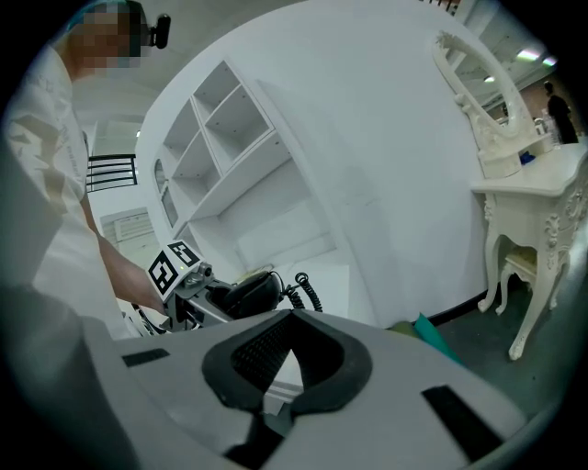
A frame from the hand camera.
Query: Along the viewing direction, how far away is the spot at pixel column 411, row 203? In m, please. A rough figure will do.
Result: I'd say 0.49 m.
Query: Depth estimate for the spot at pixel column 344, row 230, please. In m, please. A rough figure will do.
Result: Roughly 0.62 m.
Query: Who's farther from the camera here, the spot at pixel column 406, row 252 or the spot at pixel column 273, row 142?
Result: the spot at pixel column 406, row 252
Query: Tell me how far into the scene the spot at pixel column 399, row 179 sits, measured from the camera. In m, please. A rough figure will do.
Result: It's about 0.48 m away.
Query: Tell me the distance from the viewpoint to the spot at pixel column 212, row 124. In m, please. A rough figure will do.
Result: Maybe 0.49 m.
